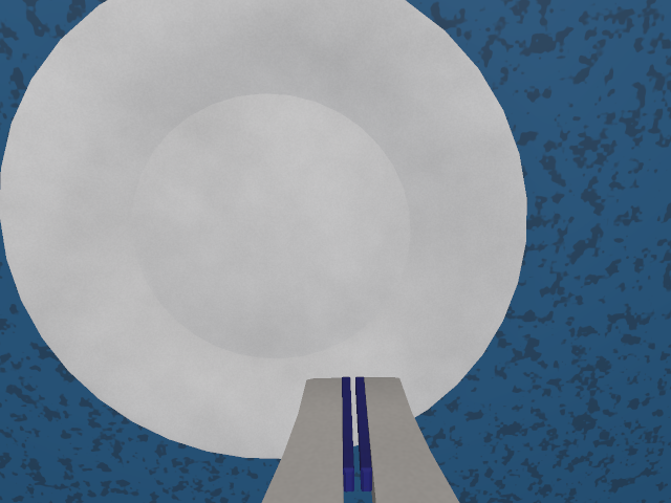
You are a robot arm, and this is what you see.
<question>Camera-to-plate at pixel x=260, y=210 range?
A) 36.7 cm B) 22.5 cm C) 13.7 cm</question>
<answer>B) 22.5 cm</answer>
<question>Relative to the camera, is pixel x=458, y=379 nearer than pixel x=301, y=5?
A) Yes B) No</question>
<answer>B) No</answer>
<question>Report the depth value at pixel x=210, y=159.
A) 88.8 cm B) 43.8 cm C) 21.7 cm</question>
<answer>C) 21.7 cm</answer>
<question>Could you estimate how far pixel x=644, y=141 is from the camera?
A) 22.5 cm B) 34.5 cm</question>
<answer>A) 22.5 cm</answer>
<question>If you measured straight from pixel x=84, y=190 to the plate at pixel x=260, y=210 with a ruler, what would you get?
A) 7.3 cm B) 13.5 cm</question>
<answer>A) 7.3 cm</answer>
